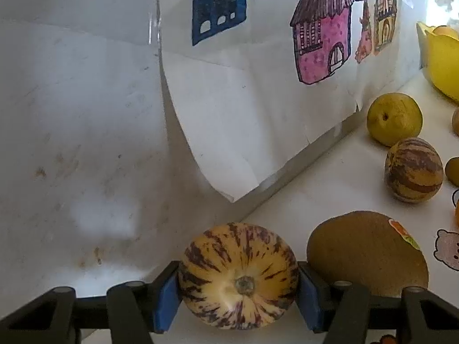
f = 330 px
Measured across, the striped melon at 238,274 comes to 4.8 cm.
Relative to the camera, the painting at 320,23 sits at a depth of 20.0 cm.
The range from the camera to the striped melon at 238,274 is 12.6 cm.
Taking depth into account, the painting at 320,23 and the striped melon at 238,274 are 17.2 cm apart.
